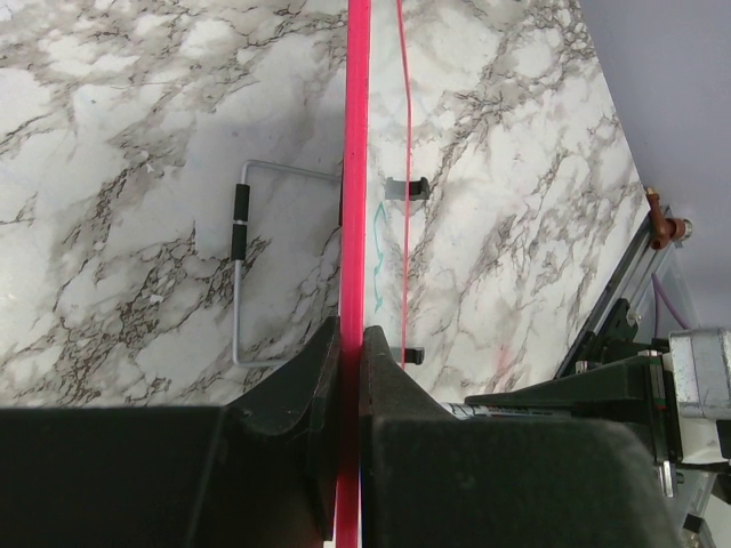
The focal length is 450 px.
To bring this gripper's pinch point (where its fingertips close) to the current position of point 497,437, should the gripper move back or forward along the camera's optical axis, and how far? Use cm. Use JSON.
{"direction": "back", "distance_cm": 11.6}

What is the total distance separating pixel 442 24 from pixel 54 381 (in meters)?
0.452

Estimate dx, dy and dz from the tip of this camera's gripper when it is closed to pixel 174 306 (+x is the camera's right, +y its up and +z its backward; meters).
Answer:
(-0.127, 0.000, -0.156)

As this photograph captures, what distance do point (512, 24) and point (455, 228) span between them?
26.0 centimetres

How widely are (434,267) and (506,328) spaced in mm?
135

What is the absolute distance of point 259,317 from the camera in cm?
34.1

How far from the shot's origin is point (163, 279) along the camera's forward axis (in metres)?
0.301

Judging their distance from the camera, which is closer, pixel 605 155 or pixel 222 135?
pixel 222 135

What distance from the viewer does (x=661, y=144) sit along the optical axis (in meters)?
0.684

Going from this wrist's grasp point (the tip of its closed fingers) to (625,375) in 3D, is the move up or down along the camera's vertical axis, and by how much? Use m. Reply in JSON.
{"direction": "down", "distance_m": 0.037}

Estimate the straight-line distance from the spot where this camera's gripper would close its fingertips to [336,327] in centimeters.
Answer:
1.6

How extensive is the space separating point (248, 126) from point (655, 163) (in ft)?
2.202

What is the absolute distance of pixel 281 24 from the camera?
34.6 cm

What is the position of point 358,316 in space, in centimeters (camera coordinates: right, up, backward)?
(-0.3, -1.0, -12.4)

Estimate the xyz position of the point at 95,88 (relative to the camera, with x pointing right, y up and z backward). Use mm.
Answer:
(-170, 119, -275)

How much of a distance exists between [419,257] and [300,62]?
0.201 m

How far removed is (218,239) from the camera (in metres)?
0.322

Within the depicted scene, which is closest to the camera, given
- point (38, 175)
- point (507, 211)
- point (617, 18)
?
point (38, 175)

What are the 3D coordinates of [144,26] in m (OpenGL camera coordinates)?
(-0.147, 0.166, -0.290)

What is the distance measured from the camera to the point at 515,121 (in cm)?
52.0

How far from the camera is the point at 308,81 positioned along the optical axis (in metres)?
0.361

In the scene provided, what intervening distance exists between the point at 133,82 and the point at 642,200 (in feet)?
2.402

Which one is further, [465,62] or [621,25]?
[621,25]

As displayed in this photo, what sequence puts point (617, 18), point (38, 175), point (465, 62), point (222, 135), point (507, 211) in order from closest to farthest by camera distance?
point (38, 175) → point (222, 135) → point (465, 62) → point (507, 211) → point (617, 18)

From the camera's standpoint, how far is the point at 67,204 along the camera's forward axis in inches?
10.55

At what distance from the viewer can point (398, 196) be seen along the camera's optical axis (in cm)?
41.9
